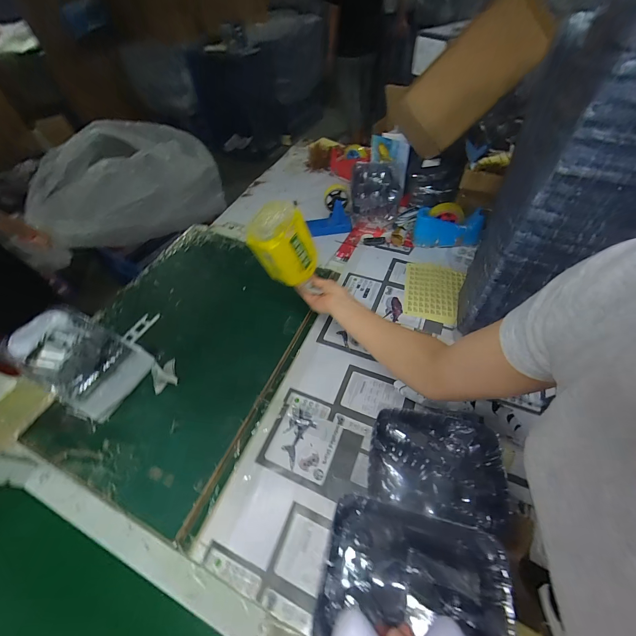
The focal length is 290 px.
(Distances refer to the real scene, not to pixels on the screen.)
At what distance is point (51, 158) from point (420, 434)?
162.2 centimetres

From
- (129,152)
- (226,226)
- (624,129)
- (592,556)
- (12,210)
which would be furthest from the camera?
(12,210)

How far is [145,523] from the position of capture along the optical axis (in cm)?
53.3

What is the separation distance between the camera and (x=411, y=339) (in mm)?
462

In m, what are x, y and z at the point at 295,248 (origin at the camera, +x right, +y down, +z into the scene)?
(-0.040, -0.124, 0.520)

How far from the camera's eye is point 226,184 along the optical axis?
1.97 metres

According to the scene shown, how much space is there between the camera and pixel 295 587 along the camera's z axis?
1.538 feet

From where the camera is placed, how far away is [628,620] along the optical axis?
0.16m

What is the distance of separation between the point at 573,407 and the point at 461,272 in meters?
0.71

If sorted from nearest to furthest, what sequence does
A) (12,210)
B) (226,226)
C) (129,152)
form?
(226,226), (129,152), (12,210)

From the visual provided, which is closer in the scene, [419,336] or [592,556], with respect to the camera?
[592,556]

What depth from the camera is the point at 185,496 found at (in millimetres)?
562

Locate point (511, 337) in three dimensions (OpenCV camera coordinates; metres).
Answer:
(0.201, 0.021, 0.301)

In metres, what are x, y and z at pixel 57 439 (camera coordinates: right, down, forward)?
(-0.573, 0.268, 0.636)

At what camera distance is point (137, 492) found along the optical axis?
56.6 cm

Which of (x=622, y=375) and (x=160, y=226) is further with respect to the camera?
(x=160, y=226)

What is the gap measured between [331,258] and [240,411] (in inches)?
21.55

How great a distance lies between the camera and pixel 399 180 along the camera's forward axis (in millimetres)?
992

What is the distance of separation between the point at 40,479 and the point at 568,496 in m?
0.83

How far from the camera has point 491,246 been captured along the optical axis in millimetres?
523

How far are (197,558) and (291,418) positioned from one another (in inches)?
11.04

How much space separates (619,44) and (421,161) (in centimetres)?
70.6

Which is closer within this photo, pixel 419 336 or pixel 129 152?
pixel 419 336
